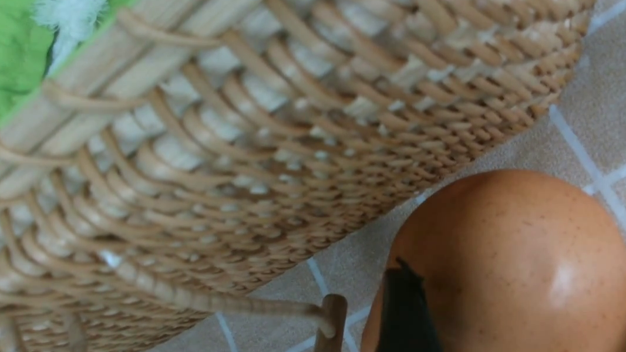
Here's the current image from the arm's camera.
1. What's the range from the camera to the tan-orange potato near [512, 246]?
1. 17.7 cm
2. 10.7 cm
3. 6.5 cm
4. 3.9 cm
2. 10.7 cm
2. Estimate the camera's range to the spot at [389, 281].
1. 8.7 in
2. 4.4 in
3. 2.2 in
2. 4.4 in
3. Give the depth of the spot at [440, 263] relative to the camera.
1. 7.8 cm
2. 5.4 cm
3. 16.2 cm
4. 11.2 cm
4. 11.2 cm
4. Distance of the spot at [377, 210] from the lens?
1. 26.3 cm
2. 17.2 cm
2. 17.2 cm
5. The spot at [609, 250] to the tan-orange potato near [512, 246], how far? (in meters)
0.020 m
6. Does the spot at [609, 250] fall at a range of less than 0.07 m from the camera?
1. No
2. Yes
1. No
